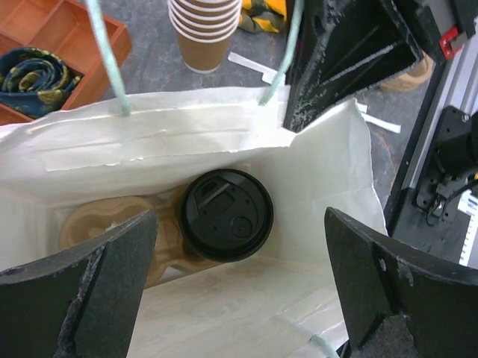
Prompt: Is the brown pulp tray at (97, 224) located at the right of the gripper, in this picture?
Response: no

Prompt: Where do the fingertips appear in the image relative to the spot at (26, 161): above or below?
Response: below

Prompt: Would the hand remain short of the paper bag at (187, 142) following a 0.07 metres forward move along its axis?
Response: no

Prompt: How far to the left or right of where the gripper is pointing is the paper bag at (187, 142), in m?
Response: left by 0.032 metres

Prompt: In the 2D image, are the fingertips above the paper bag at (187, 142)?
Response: no

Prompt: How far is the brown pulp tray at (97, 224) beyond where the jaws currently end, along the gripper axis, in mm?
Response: about 99 millimetres

